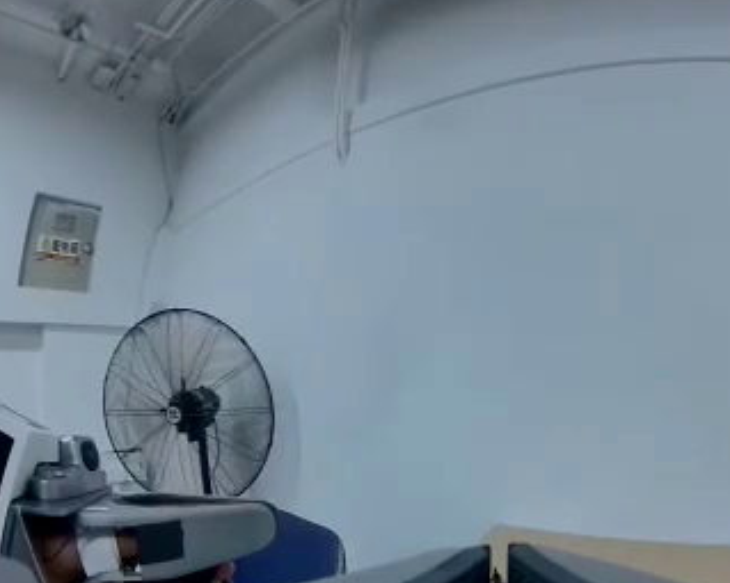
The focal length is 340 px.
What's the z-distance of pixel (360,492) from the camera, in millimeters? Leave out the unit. 1121
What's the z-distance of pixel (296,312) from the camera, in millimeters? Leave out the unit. 1516
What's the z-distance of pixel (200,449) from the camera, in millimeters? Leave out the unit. 1399
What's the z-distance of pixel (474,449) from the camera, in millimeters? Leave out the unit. 879
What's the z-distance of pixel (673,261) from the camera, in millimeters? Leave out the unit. 640
